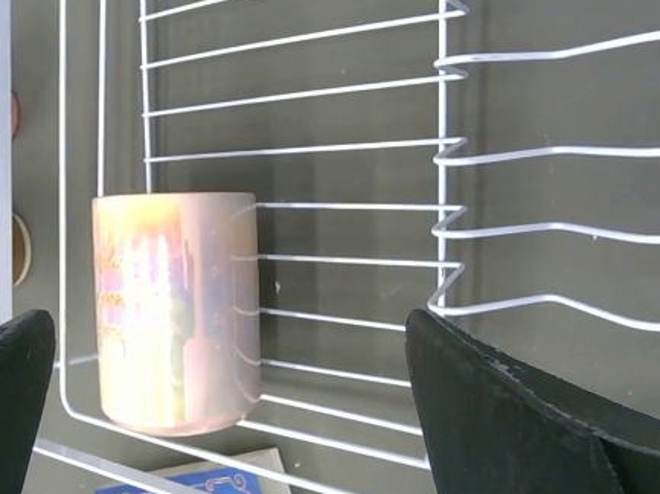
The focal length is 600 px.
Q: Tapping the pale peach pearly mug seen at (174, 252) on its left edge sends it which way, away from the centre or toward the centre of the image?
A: Toward the centre.
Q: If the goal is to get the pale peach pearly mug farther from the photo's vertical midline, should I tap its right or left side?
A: Right.
